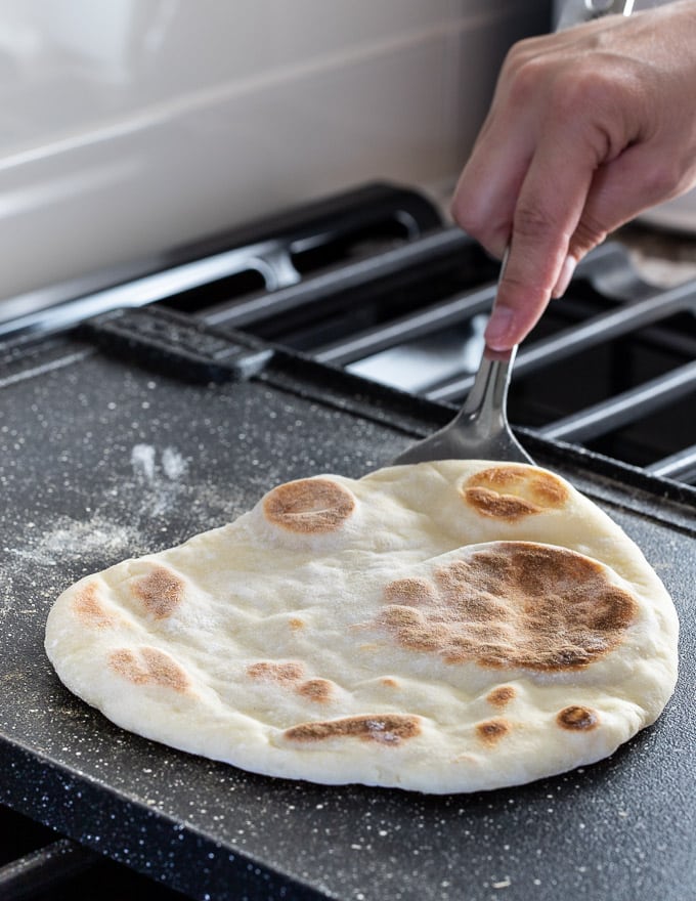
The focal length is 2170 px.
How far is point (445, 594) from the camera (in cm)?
75.4
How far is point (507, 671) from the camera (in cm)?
72.1
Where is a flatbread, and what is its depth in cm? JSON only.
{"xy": [384, 630], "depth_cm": 73.8}
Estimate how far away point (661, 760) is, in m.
0.709
